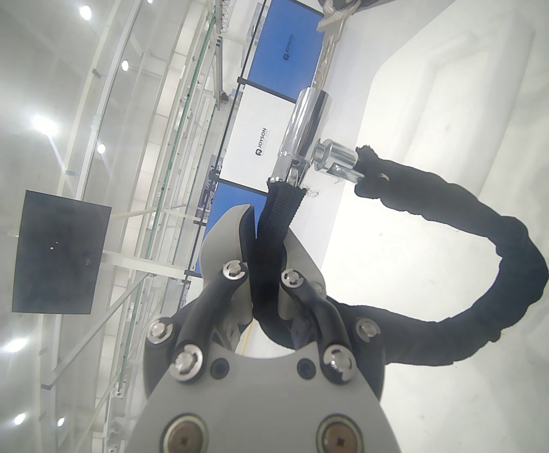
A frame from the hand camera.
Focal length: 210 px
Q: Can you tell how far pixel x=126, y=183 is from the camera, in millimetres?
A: 4780mm
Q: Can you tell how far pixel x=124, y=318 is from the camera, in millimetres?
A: 4902mm
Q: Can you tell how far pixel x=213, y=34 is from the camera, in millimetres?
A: 5408mm
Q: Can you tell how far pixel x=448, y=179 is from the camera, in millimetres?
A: 289mm
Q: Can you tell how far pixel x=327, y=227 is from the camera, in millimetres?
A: 1825mm
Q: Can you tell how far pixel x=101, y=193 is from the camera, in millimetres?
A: 4217mm
